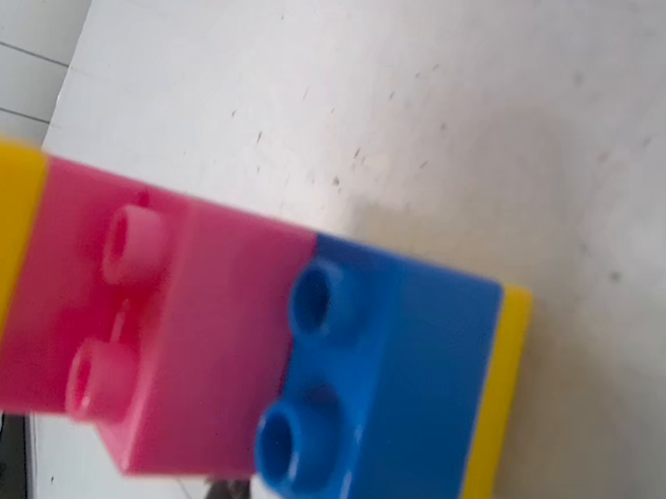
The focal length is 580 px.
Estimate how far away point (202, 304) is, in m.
0.07
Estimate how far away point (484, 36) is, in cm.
10.8
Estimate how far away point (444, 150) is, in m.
0.11
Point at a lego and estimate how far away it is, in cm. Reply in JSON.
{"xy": [377, 446], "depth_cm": 6.8}
